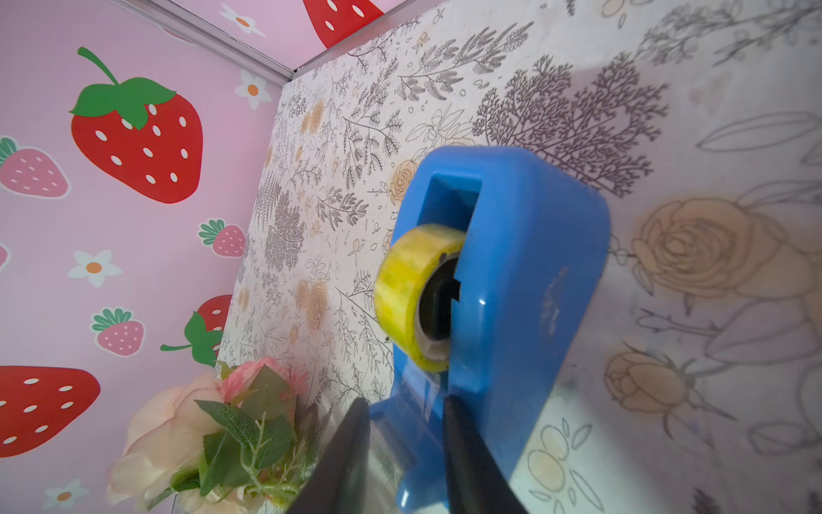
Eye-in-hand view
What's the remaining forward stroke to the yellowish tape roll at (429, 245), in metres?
0.015 m
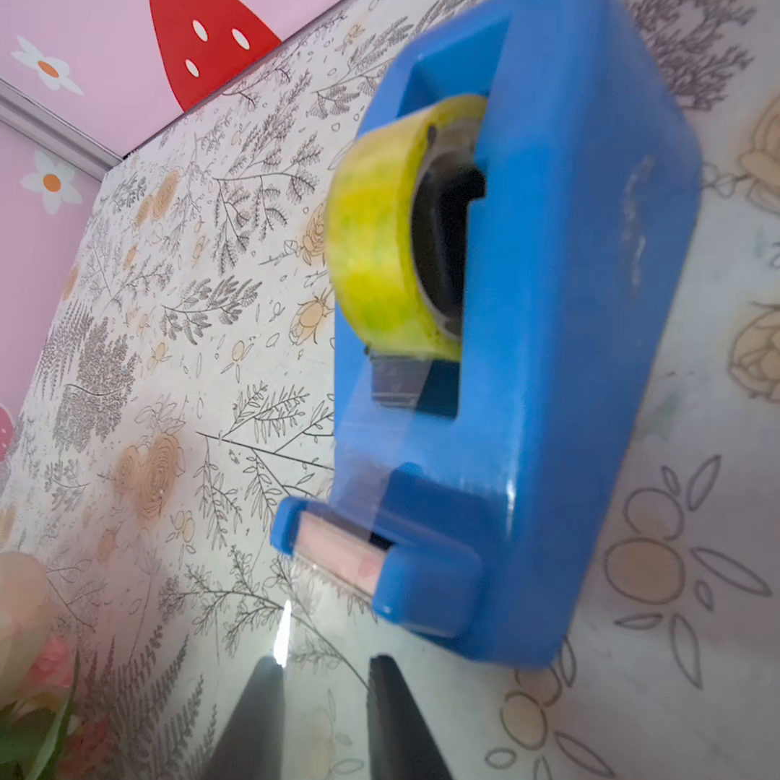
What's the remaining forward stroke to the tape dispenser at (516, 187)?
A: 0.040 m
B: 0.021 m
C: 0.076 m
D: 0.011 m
B
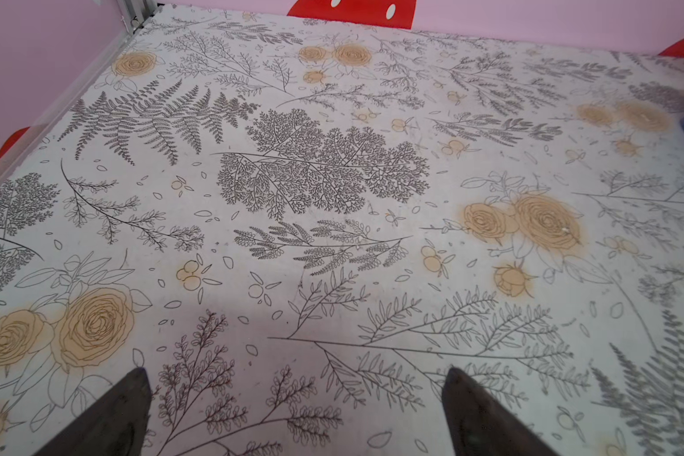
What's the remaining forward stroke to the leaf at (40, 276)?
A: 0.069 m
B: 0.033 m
A
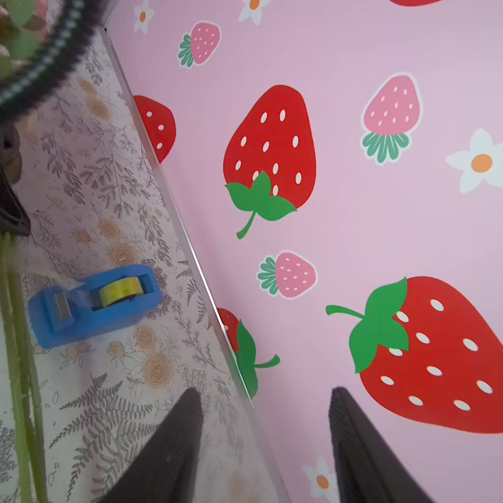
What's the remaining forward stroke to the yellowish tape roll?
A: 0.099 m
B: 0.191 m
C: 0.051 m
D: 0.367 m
B
